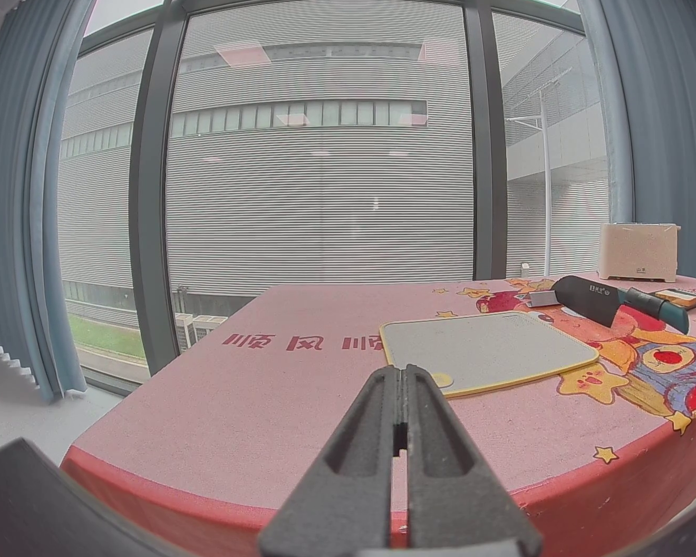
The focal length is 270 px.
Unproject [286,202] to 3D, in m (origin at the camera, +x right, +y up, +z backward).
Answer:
(-0.265, 0.312, -1.121)

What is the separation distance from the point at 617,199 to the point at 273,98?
154.6 cm

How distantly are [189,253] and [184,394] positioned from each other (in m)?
1.127

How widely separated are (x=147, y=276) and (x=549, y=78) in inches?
82.02

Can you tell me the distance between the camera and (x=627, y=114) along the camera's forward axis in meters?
0.645

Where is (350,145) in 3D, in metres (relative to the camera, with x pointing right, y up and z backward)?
(0.002, 0.541, -1.047)

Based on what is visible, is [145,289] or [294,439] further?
[145,289]

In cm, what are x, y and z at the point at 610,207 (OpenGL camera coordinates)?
(111.6, 26.5, -82.5)

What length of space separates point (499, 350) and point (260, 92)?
4.196 feet

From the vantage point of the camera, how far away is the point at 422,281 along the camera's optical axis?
3.783 feet

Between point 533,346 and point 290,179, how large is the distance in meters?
1.053

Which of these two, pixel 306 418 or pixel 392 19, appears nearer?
pixel 306 418

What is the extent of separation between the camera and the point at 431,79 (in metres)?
0.951

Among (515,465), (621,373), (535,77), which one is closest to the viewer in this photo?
(515,465)

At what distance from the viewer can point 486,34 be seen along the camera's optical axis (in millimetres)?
748

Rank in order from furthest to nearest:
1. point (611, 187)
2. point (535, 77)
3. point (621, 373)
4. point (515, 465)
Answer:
1. point (535, 77)
2. point (611, 187)
3. point (621, 373)
4. point (515, 465)

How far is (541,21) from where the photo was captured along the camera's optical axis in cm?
78.8

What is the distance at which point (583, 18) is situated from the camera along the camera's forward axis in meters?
0.633

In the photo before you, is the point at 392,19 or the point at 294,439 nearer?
the point at 294,439

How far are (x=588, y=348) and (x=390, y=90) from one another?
1146 millimetres

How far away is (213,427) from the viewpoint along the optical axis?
220 mm

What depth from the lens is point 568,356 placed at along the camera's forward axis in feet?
0.876

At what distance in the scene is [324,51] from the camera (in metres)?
0.954
